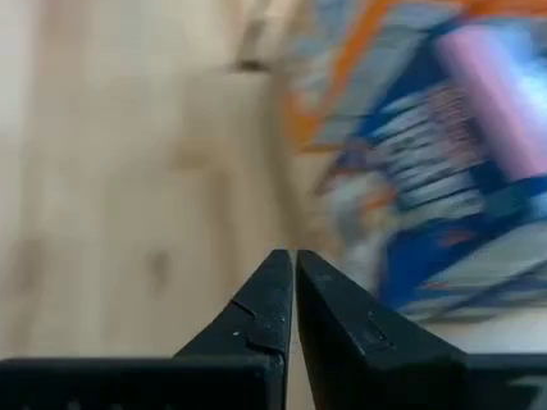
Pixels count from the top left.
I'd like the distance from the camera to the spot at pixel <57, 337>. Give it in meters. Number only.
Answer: 0.202
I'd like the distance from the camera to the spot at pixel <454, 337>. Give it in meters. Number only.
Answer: 0.229
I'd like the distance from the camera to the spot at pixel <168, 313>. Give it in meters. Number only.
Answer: 0.226
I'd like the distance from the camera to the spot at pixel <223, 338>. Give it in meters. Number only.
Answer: 0.063
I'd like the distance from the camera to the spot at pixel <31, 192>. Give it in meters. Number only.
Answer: 0.235
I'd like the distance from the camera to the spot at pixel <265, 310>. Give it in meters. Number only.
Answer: 0.072
